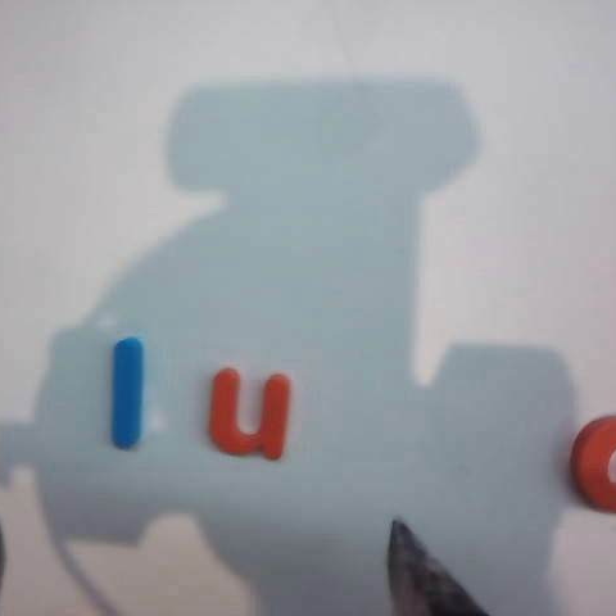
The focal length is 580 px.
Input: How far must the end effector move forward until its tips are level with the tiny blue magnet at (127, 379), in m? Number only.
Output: 0.069
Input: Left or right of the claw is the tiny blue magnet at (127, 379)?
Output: left
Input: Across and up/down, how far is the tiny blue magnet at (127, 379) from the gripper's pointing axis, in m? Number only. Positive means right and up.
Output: (-0.027, -0.024)
